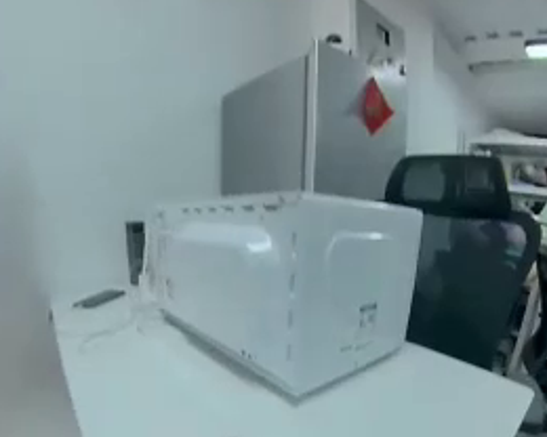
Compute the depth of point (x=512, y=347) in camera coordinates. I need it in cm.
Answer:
It's about 211.7 centimeters away.
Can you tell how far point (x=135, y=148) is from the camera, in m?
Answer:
It's about 1.163 meters away.
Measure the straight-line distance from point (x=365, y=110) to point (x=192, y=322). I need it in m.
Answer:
Around 0.887 meters, point to point.
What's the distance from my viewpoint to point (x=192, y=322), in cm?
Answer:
Approximately 55.4 centimeters.
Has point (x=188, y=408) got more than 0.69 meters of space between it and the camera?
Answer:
no
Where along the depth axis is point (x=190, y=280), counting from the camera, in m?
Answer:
Its depth is about 0.529 meters.
